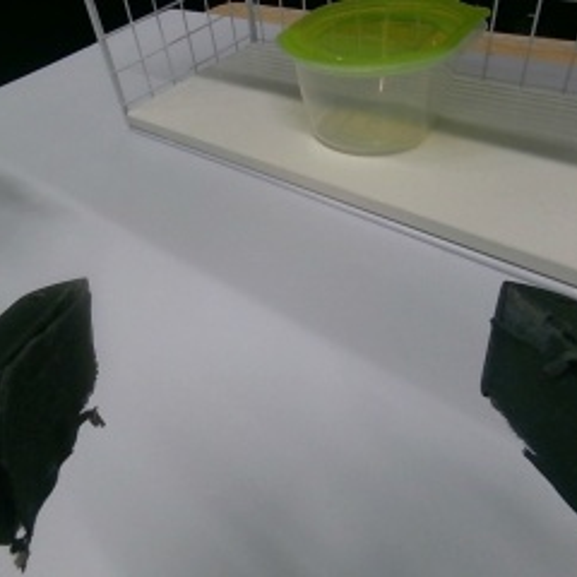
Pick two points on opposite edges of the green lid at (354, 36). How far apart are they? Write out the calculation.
True size ≈ 10.2 cm
Opposite edges: (280, 36), (470, 36)
Size in pixels = 470 - 280 = 190 px
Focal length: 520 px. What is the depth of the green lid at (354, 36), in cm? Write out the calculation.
Depth = focal length * true size / size in pixels = 520 * 10.2 / 190 = 27.9 cm
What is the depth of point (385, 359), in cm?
22.1
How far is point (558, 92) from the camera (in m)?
0.33
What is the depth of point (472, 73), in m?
0.38
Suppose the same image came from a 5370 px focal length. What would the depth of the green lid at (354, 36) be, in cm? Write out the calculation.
Depth = focal length * true size / size in pixels = 5370 * 10.2 / 190 = 288.3 cm
